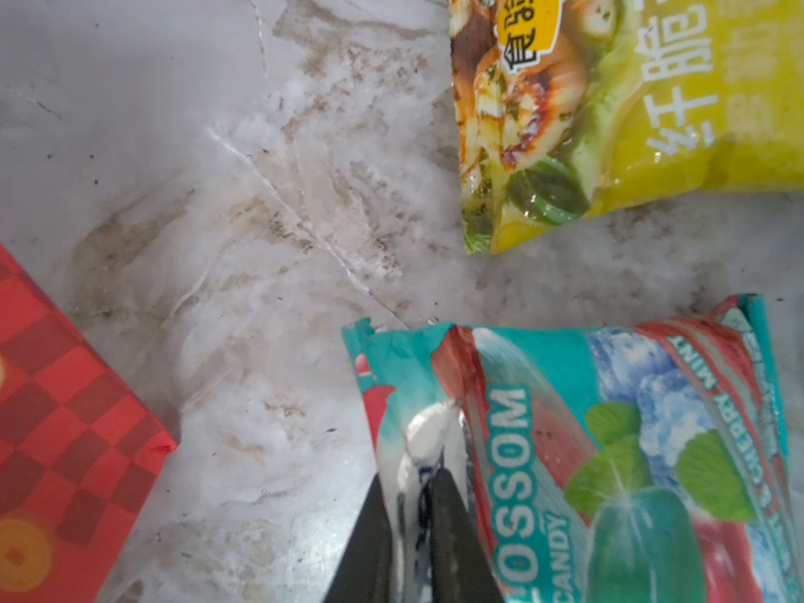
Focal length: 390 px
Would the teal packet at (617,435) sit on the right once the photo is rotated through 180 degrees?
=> no
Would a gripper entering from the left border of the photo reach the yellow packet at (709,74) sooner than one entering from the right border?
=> no
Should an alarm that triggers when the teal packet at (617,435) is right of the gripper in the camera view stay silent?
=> no
